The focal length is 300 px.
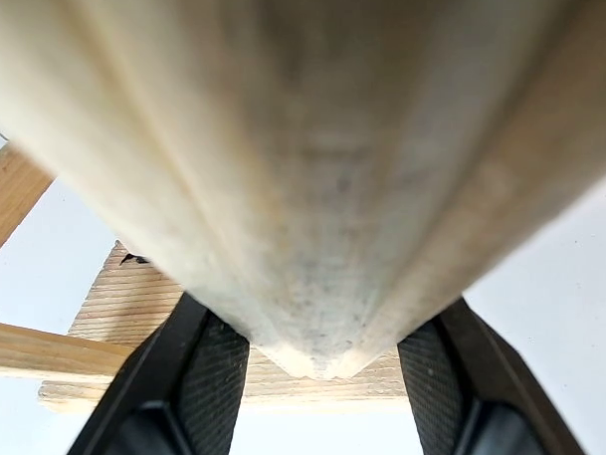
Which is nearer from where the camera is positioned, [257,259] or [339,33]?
[339,33]

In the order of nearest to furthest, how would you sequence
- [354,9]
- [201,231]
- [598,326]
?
1. [354,9]
2. [201,231]
3. [598,326]

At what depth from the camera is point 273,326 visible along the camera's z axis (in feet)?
0.224

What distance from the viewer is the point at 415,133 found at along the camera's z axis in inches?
1.37

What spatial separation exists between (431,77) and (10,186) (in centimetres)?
18.7

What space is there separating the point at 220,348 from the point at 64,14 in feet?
0.197

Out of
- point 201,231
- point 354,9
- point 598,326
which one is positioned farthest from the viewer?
point 598,326

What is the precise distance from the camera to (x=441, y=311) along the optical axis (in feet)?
0.208

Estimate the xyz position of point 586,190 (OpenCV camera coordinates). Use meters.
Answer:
(0.041, -0.005, 0.042)

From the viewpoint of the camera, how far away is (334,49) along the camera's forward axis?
1.18 inches

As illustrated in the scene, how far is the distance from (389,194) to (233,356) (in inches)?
2.20

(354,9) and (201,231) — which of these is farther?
(201,231)

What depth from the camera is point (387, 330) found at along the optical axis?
6.8 centimetres

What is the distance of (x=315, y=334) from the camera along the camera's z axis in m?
0.068

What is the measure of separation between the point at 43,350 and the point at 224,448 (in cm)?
10.1

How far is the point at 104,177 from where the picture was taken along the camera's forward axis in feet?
0.142

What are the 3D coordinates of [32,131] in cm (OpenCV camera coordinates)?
(-3.4, -1.2, 3.9)

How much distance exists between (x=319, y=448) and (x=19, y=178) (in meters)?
0.205

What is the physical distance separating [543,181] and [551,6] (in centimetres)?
2.1

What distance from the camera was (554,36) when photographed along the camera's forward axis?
0.097ft

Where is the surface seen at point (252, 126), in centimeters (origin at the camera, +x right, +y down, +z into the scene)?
(-0.6, -1.1, 3.5)

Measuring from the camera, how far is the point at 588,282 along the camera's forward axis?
0.201 meters

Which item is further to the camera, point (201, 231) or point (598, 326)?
point (598, 326)
